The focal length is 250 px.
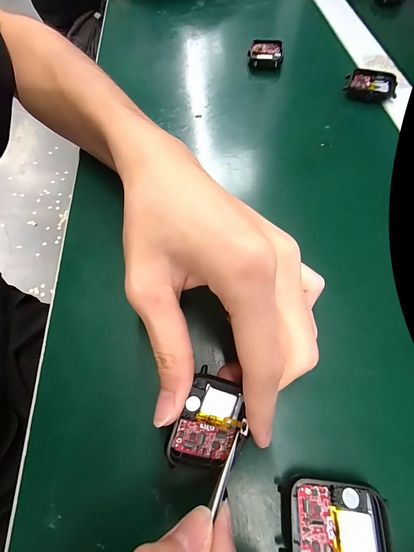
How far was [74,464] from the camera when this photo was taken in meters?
0.13

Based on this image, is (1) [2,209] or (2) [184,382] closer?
(2) [184,382]

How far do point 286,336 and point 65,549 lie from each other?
0.14 metres

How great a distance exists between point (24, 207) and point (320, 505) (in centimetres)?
149.6

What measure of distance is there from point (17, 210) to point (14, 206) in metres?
0.04

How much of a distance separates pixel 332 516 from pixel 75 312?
17.7 cm

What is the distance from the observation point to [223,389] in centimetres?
12.7

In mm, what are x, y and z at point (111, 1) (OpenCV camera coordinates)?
(-143, -413, 377)

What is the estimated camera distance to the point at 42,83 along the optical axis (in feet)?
0.64

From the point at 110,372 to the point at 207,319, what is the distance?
0.227ft

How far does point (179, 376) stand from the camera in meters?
0.12

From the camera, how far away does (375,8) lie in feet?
1.15

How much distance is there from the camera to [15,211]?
1.19 metres

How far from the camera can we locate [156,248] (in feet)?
0.38

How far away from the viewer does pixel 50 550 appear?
11.4cm

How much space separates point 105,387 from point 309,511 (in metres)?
0.12

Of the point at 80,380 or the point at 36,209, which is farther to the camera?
the point at 36,209

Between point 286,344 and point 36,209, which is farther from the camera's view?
point 36,209

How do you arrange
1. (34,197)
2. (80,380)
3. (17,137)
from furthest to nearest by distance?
1. (17,137)
2. (34,197)
3. (80,380)

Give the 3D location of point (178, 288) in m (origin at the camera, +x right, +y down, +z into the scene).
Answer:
(-0.014, 0.006, 0.123)

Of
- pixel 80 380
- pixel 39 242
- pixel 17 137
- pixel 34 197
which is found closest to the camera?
pixel 80 380

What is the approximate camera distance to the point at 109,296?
16.8 centimetres

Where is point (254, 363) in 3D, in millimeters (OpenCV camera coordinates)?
(20, 36, 103)
